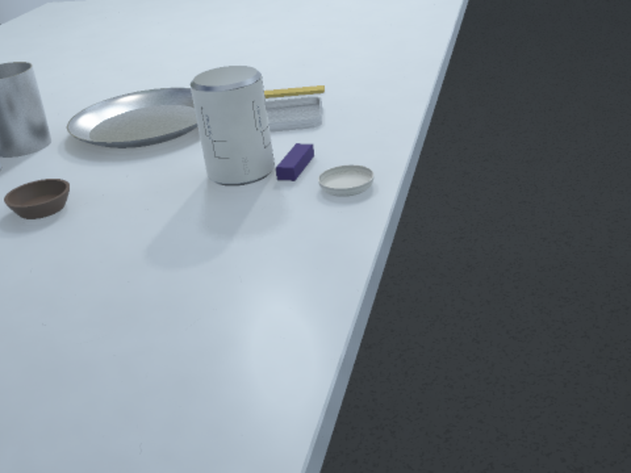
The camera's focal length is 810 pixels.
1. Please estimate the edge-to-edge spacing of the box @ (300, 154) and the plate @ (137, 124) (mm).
151 mm
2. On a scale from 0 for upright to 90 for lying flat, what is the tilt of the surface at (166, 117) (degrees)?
90 degrees
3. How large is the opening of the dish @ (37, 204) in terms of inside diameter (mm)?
60 mm
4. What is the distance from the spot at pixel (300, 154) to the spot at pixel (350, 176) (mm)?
68 mm
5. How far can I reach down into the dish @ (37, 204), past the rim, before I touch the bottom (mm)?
15 mm
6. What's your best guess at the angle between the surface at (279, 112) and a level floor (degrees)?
2 degrees
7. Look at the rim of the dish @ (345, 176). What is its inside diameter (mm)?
55 mm
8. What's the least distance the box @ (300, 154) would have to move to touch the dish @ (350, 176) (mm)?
30 mm
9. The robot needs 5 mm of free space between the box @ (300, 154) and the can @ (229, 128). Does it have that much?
Yes
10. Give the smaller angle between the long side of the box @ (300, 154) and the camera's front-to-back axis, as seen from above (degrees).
21 degrees
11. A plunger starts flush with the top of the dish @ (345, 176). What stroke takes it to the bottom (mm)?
9 mm
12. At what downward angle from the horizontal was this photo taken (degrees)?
28 degrees
